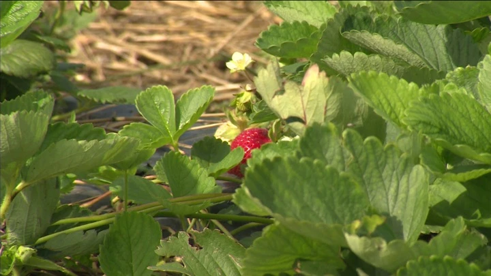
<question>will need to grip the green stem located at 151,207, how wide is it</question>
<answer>The green stem located at 151,207 is roughly 5 mm across.</answer>
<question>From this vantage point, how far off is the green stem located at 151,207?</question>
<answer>The camera sees the green stem located at 151,207 at a depth of 673 mm.</answer>
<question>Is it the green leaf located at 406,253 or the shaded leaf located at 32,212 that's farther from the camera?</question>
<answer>Of the green leaf located at 406,253 and the shaded leaf located at 32,212, the one farther from the camera is the shaded leaf.</answer>
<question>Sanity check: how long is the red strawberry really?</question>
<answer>The span of the red strawberry along its longest direction is 38 mm.</answer>
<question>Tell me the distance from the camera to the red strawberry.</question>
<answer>Looking through the camera, the red strawberry is about 735 mm away.</answer>
